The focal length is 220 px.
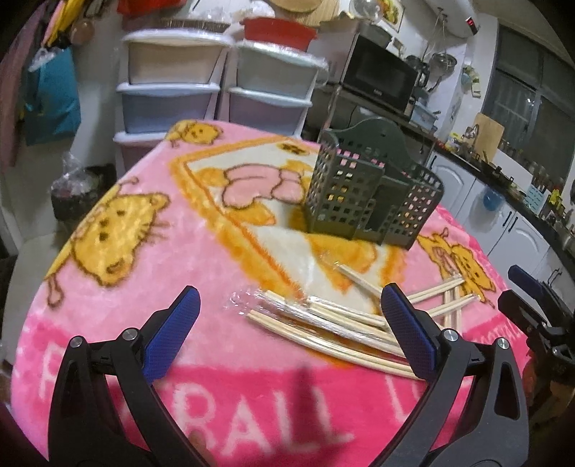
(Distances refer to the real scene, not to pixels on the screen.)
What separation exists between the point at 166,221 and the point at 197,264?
0.247ft

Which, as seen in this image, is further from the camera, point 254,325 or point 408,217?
point 408,217

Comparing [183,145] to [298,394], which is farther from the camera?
[183,145]

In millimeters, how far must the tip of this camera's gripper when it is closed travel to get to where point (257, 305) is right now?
63

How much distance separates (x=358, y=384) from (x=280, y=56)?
0.793 metres

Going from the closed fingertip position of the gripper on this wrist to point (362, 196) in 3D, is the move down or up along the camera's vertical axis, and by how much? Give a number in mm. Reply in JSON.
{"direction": "up", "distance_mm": 75}

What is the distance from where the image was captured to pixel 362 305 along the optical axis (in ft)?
0.679

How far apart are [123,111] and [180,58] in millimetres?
244

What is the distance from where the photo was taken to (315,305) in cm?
17.6

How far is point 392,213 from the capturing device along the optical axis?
0.907ft

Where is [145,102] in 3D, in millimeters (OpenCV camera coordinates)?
(-431, -383, 489)

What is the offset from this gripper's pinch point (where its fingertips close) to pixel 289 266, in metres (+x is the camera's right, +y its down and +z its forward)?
(0.003, 0.004, 0.097)

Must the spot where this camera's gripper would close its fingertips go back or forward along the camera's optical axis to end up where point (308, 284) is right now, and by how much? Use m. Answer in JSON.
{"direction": "forward", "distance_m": 0.083}

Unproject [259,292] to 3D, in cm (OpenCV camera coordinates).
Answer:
(-2.3, 5.3, 17.9)

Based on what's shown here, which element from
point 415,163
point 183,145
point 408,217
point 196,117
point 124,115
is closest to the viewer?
point 408,217

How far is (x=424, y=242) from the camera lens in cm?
35.0

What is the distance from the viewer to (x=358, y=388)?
0.134m

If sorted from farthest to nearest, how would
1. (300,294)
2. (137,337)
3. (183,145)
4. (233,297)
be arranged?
(183,145) → (300,294) → (233,297) → (137,337)

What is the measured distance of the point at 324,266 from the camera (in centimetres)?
24.1

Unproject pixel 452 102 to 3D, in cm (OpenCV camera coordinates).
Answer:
(153.8, -118.0, 136.5)

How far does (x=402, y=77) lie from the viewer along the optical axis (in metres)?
0.759

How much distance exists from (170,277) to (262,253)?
98 mm

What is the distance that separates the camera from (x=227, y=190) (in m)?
0.316

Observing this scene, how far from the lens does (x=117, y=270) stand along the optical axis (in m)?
0.160

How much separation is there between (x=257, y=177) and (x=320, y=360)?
30.3 cm

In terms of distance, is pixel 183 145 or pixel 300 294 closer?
pixel 300 294

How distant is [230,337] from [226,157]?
1.168 ft
